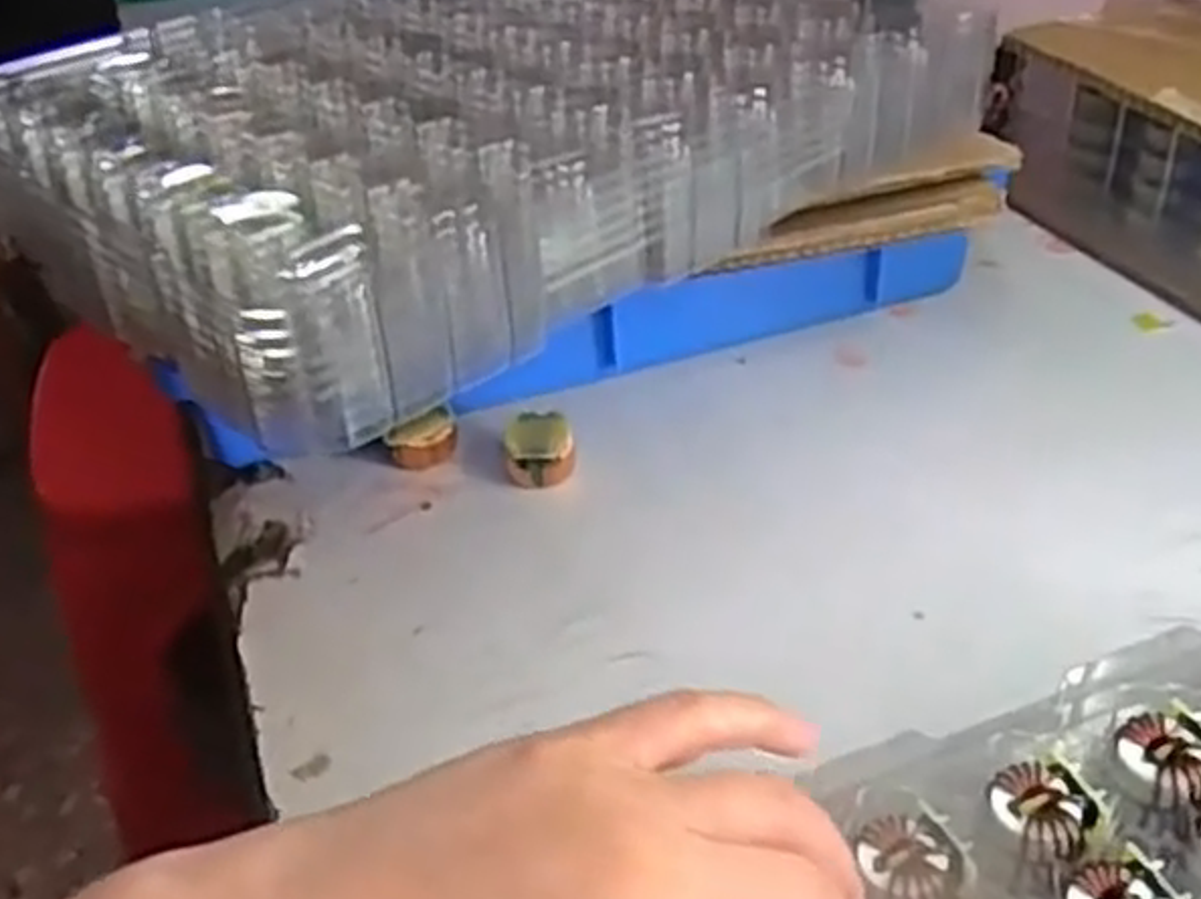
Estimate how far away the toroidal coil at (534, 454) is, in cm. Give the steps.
Opposite edges: (538, 411), (538, 488)
Physical span ≈ 3.1 cm
Apparent span = 488 - 411 = 77 px
Focal length ≈ 1320 px
Depth = focal length × physical span / apparent span = 1320 × 3.1 / 77 = 53.1 cm
